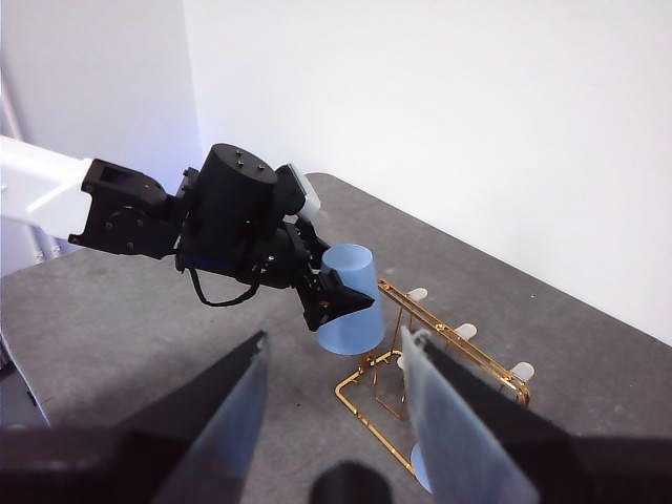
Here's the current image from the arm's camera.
Query: Estimate depth: the point at <98, 79>. In cm, please.
Result: 124.0 cm
Query: Between the point at <625, 185> and the point at <335, 187>, how much farther out is the latter? In cm, please.
Result: 43.0 cm
Query: Please tell me the depth of the point at <59, 404> as seen from the camera. In cm, please.
Result: 61.6 cm
Query: Estimate how far the point at <59, 404> lies from the point at <335, 187> in the physical scene. In cm, please.
Result: 73.5 cm
